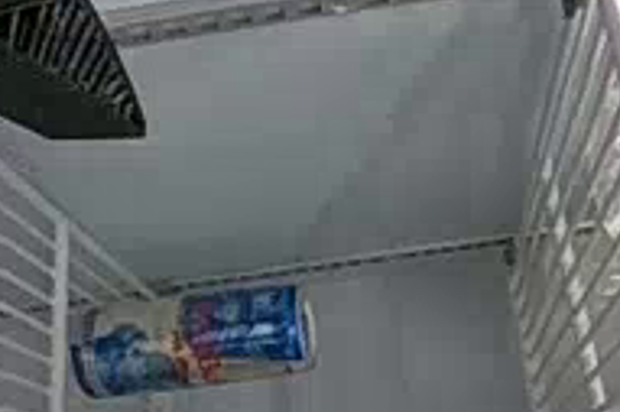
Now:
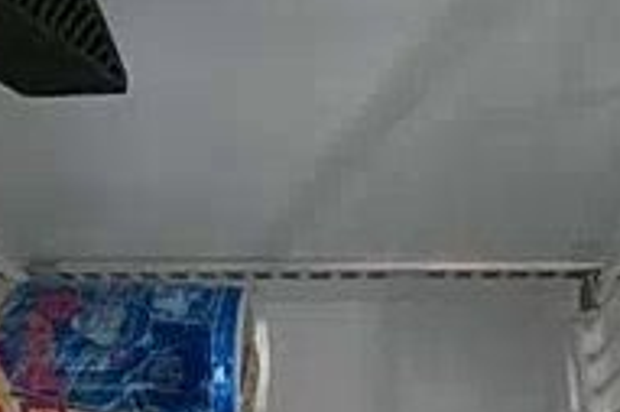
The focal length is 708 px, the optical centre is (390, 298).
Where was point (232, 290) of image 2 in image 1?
[291, 287]
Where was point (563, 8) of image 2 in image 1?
[437, 123]
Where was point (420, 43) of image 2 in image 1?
[369, 146]
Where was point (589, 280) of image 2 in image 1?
[508, 245]
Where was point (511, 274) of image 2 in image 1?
[460, 248]
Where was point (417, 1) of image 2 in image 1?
[362, 131]
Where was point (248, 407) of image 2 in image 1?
[308, 345]
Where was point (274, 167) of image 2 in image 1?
[300, 210]
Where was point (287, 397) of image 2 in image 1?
[326, 345]
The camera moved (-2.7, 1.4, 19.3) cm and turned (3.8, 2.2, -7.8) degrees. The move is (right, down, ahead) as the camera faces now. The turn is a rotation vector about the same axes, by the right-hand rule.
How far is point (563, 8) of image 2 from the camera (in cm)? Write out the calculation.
Same point in image 1: (437, 123)
Lens distortion: small
With the camera's turn undone = (437, 123) rotated by (-3.8, -2.2, 7.8) degrees = (429, 178)
Disparity in y = 178 − 8 = 170 px
Pixels from centre = 178 − 298 = -120 px
Depth = (focal length × move down − pixels from centre × move ahead) / disparity = (708 × 1.4 − (-120) × 19.3) / 170 = (991.2 − (-2316)) / 170 = 3307.2 / 170 = 19.5 cm
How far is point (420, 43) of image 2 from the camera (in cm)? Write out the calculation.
Same point in image 1: (369, 146)
Lens distortion: small
With the camera's turn undone = (369, 146) rotated by (-3.8, -2.2, 7.8) degrees = (360, 191)
Disparity in y = 191 − 43 = 148 px
Pixels from centre = 191 − 298 = -107 px
Depth = (focal length × move down − pixels from centre × move ahead) / disparity = (708 × 1.4 − (-107) × 19.3) / 148 = (991.2 − (-2065.1)) / 148 = 3056.3 / 148 = 20.7 cm
